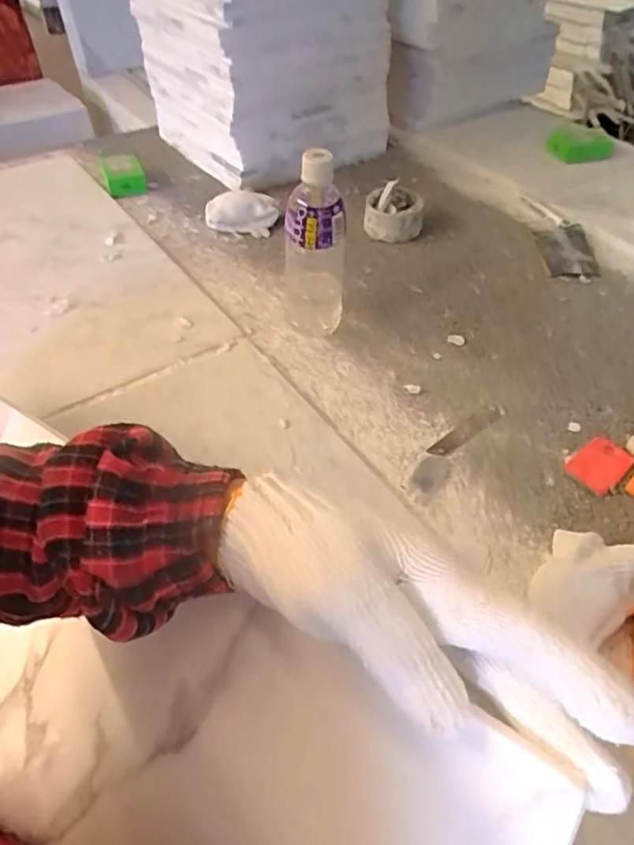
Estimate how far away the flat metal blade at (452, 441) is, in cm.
61.3
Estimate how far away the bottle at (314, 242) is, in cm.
65.2
